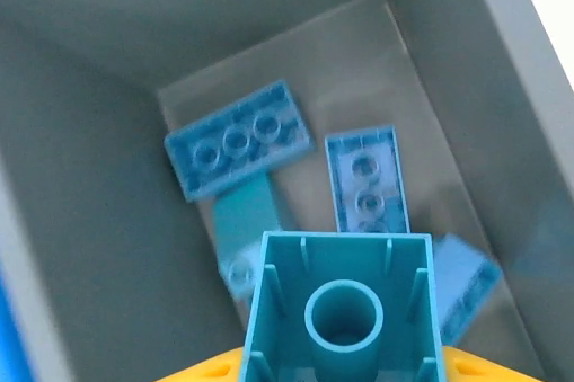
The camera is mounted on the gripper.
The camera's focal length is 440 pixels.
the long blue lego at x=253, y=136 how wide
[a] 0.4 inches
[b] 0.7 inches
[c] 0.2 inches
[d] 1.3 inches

d

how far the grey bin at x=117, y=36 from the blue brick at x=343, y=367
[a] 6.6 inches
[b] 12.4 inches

a

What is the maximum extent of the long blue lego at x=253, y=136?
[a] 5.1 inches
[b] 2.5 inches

b

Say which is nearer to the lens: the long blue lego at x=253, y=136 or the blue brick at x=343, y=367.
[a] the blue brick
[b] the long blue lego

a

